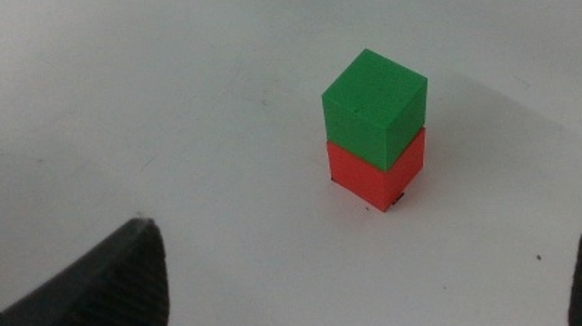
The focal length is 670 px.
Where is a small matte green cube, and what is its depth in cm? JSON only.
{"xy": [373, 100], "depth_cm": 42.6}
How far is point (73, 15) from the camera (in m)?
0.633
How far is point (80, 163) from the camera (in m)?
0.533
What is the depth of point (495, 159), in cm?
50.8
